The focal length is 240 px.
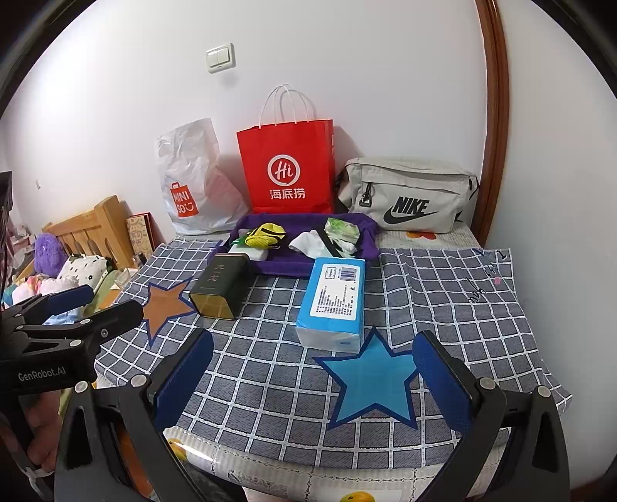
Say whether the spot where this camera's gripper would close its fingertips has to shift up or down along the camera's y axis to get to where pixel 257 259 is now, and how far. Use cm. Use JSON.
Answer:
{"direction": "up", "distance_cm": 4.4}

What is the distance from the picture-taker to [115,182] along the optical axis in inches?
29.75

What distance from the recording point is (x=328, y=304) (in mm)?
339

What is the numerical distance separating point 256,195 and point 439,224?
499 millimetres

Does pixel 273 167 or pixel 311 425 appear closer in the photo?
pixel 311 425

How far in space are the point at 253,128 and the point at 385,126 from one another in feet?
1.201

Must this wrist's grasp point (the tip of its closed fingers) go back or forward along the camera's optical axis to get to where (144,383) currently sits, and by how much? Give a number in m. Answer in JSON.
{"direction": "back", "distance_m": 0.069}

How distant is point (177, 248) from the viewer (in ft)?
1.971

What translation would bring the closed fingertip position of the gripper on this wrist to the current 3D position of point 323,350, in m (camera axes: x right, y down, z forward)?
(0.014, 0.095, 0.212)

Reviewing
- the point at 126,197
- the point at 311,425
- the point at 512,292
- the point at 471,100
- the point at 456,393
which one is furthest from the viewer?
the point at 126,197

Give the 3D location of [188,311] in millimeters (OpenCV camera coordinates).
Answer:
(-244, 95, 414)

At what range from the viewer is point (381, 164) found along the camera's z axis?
52.9 cm

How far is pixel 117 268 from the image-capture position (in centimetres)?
93.0

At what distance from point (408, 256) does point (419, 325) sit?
0.207 meters

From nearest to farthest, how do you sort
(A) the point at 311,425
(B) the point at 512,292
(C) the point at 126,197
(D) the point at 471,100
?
1. (A) the point at 311,425
2. (B) the point at 512,292
3. (D) the point at 471,100
4. (C) the point at 126,197

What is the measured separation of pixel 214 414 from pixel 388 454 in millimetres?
231

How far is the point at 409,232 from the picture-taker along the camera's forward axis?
22.91 inches

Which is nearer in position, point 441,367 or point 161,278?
point 441,367

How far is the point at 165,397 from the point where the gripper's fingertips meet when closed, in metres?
0.087

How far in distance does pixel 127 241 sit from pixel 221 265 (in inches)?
32.55

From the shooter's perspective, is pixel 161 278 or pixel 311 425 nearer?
pixel 311 425

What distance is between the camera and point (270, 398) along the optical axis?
282 mm

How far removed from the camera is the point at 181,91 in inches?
20.90

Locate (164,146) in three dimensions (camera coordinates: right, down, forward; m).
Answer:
(-0.383, -0.299, 0.471)

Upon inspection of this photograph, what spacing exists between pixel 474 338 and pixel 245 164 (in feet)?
2.113

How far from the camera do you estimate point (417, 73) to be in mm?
446

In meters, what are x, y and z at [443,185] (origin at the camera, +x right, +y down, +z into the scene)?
(0.331, -0.198, 0.518)
